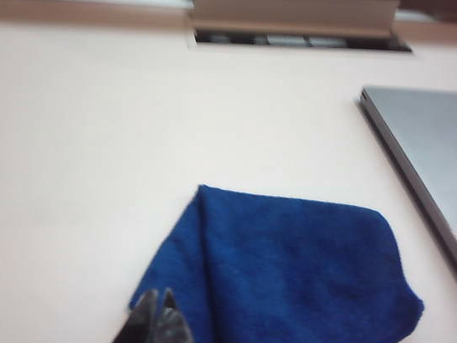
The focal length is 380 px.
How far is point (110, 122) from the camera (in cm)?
44.1
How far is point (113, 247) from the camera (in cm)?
31.8
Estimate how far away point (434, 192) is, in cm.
37.7
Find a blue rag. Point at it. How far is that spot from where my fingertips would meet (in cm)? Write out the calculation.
Where the fingertips would meet: at (159, 306), depth: about 9.5 cm
Blue rag: at (269, 274), depth: about 30.0 cm
Ahead = object depth - fingertip depth = 30.0 - 9.5 = 20.5 cm
Right of the fingertips: about 6.7 cm
Down from the fingertips: about 5.7 cm
Total distance = sqrt(ahead^2 + right^2 + down^2) = sqrt(20.5^2 + 6.7^2 + 5.7^2) = 22.3 cm
